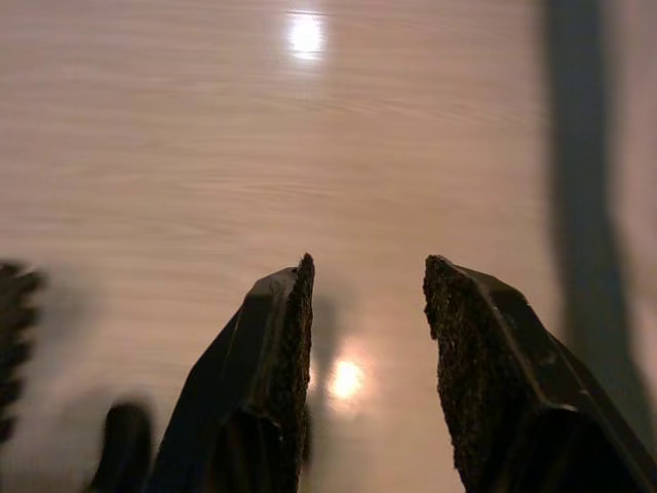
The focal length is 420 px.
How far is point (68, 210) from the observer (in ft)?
2.64

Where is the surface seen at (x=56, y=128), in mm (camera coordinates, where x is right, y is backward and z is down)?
(-550, -841, -231)

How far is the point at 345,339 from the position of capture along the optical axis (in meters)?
0.59

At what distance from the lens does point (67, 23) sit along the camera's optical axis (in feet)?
2.98

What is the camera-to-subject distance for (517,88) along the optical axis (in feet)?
2.56

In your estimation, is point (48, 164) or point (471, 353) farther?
point (48, 164)

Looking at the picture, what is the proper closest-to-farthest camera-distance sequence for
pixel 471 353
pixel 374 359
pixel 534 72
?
pixel 471 353 < pixel 374 359 < pixel 534 72

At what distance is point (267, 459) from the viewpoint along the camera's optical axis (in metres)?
0.06

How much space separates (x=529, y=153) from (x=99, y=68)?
2.856ft

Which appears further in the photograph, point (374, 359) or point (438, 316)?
point (374, 359)

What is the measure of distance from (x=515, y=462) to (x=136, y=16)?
3.513 feet

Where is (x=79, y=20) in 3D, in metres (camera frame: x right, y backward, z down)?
(-0.542, -0.906, -0.485)

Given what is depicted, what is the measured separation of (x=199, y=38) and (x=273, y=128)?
0.27 metres

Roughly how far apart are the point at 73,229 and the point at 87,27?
45.2cm

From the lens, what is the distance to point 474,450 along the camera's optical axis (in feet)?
0.23

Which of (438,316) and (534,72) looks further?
(534,72)

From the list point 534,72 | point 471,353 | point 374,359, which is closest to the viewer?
point 471,353

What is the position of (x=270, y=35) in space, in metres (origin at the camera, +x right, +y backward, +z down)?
(-0.119, -0.848, -0.423)

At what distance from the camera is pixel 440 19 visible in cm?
82.4

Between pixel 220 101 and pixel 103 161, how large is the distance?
0.845 ft

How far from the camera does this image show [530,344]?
0.07 meters

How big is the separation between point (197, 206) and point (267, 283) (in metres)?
0.73

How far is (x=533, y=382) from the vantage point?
0.06 meters
